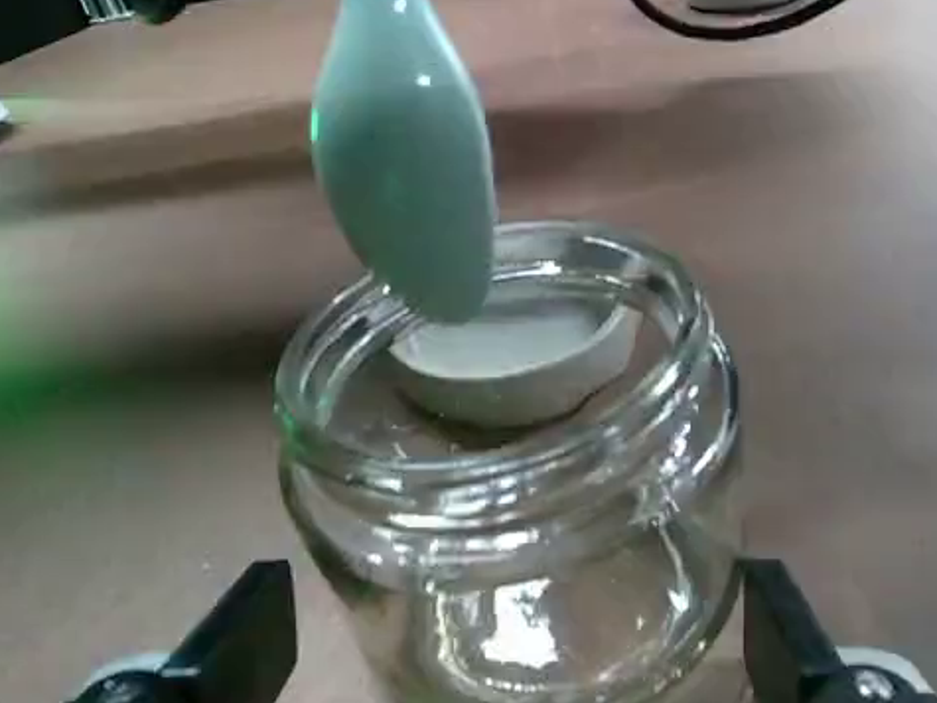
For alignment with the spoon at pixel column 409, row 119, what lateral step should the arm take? left 2.1 cm
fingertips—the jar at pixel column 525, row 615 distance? ~2.0 cm
